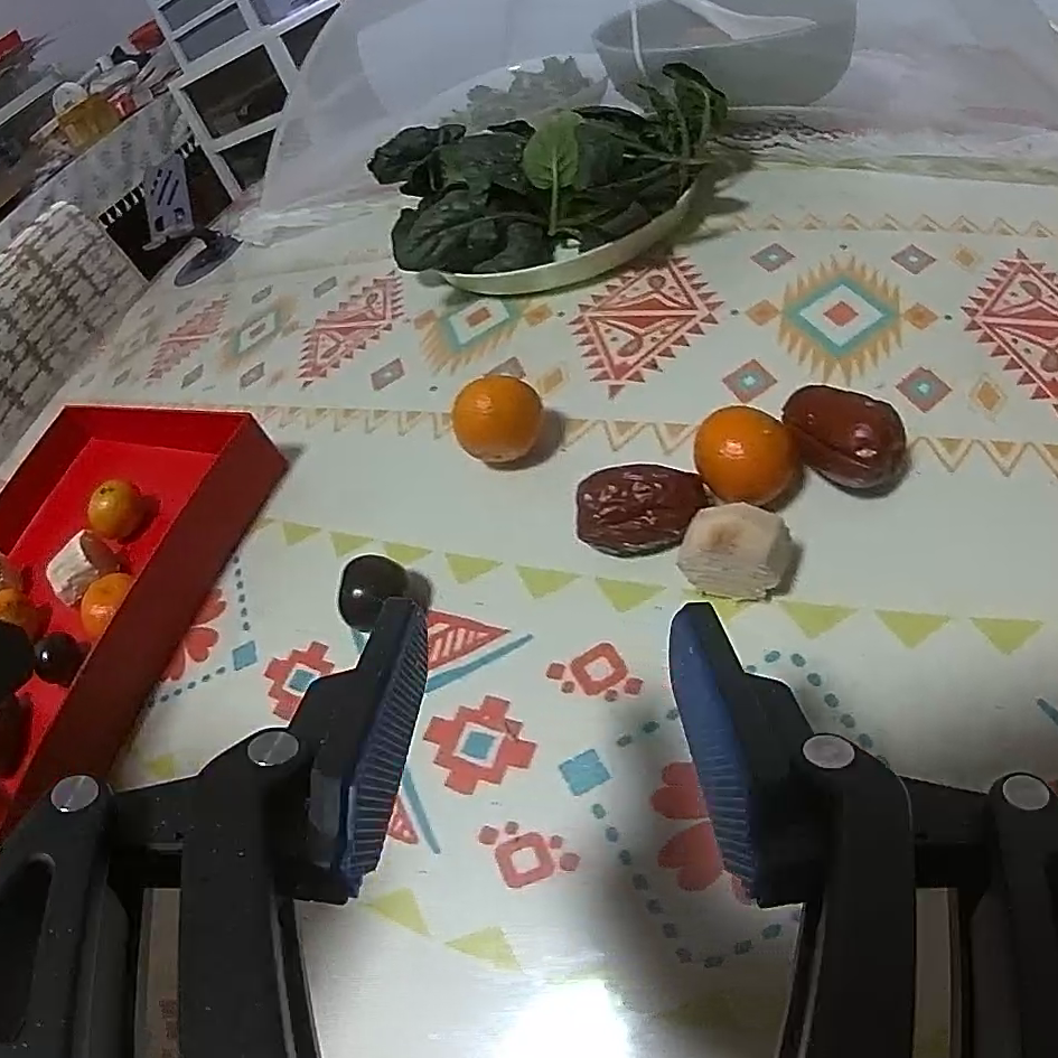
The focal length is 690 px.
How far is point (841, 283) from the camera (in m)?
0.29
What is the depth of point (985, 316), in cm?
24.7
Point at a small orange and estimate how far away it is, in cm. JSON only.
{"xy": [743, 451], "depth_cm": 20.8}
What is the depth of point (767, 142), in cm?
38.0
